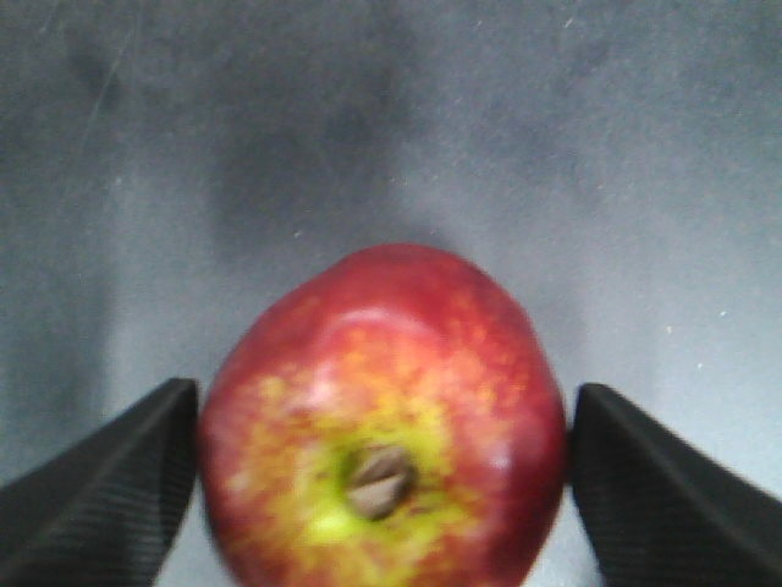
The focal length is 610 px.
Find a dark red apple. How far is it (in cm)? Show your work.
Location: (381, 433)
Endpoints: (203, 415), (562, 415)
Span in the image = 562 − 203 = 359 px
Physical span ≈ 6.2 cm
Depth = focal length × physical span ÷ span in the image = 610 × 6.2 ÷ 359 = 10.5 cm
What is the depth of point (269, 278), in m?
0.169
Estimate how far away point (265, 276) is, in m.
0.169
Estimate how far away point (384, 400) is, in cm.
9.6
